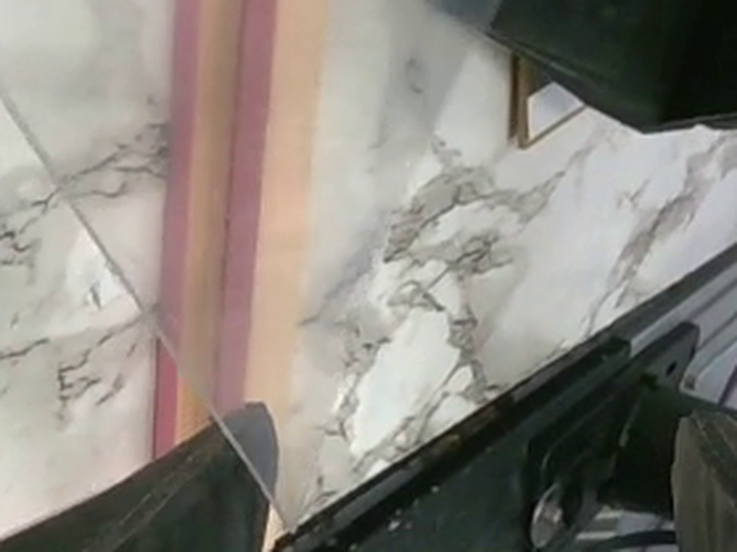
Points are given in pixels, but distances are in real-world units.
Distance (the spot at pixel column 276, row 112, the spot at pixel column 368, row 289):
0.092 m
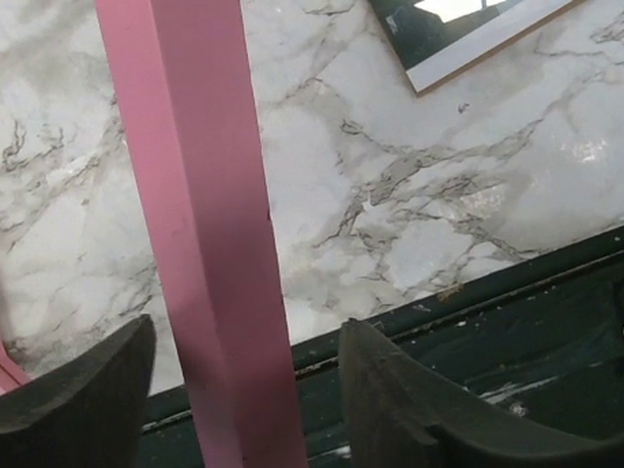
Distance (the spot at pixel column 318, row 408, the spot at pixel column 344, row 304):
0.084 m
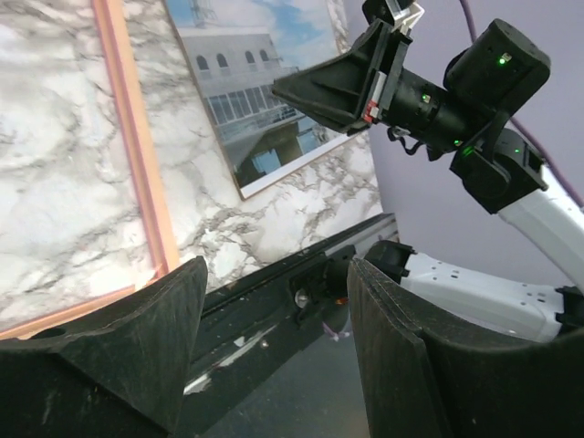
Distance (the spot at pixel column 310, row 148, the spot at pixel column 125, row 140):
0.327 m
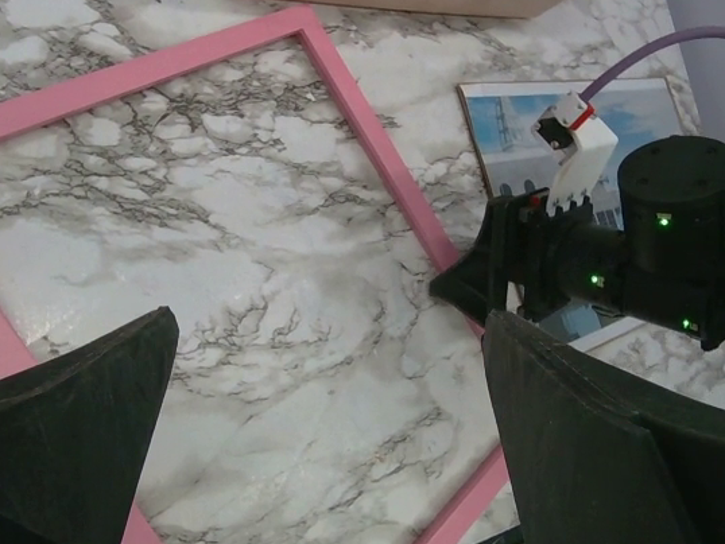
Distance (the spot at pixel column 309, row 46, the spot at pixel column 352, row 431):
0.322 m
